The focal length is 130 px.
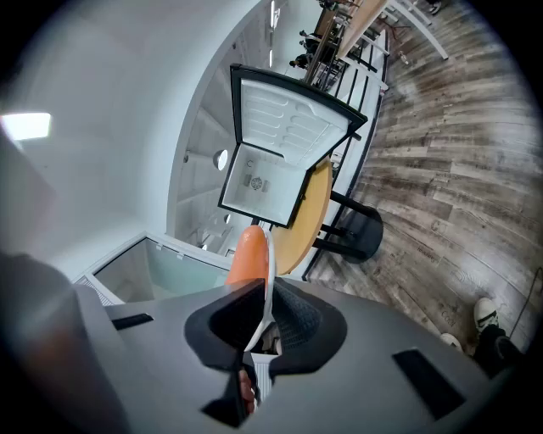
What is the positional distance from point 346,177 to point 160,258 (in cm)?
267.6

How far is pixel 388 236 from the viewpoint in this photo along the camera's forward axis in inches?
29.92

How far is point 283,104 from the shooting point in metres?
0.354

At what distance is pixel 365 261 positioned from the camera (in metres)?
0.897

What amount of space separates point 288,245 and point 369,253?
730 millimetres

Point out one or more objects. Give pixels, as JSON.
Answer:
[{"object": "plate", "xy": [268, 272]}]

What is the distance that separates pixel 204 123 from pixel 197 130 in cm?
33.4

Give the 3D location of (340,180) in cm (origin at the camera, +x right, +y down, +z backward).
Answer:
(91.2, -45.3, -152.0)

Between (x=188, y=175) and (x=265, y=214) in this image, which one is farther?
(x=188, y=175)

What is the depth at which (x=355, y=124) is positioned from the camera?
308mm

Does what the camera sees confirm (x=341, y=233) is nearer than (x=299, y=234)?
No

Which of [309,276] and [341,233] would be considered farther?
[309,276]

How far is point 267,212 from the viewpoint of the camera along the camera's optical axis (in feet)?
2.978

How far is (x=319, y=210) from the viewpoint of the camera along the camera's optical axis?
0.536m

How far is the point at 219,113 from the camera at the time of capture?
2.829 meters

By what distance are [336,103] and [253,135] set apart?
1.309 ft

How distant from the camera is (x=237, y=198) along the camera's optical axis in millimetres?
931

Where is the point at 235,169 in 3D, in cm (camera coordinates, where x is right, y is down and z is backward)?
(-20.9, -27.1, -72.2)
